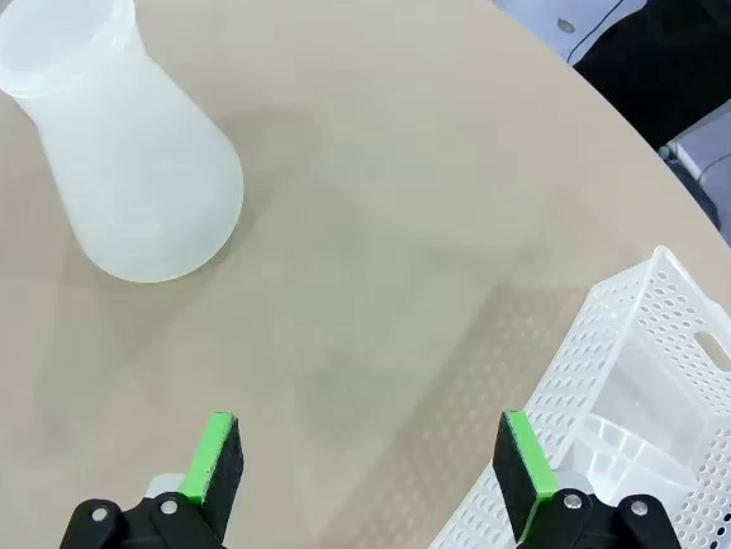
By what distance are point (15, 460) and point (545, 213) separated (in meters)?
0.393

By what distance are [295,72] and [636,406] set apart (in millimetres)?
345

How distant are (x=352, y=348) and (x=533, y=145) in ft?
0.648

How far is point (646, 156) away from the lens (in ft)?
1.131

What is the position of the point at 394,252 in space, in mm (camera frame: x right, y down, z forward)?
(18, -13, 280)

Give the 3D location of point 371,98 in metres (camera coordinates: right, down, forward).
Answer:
(0.005, -0.119, 0.295)

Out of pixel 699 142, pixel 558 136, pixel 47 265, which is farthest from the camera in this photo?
pixel 699 142

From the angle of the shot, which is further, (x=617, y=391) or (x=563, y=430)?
(x=617, y=391)

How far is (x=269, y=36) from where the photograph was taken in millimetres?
290

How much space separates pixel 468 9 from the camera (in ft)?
1.080

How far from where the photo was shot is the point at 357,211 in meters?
0.280

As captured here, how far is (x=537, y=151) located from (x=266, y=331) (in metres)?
0.228

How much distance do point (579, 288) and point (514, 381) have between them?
0.275ft

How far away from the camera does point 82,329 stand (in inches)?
9.29

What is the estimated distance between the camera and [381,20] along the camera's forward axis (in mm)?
309

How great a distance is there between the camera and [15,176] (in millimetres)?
241

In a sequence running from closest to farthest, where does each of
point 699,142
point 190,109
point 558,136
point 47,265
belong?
point 190,109
point 47,265
point 558,136
point 699,142

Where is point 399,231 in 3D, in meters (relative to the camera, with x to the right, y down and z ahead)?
(0.021, -0.027, 0.283)

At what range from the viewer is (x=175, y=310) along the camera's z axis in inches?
9.81

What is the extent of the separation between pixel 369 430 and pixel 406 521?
2.51 inches

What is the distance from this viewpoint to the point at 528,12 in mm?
1472

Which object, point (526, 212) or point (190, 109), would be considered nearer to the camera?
point (190, 109)

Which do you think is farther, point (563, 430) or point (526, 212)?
point (526, 212)
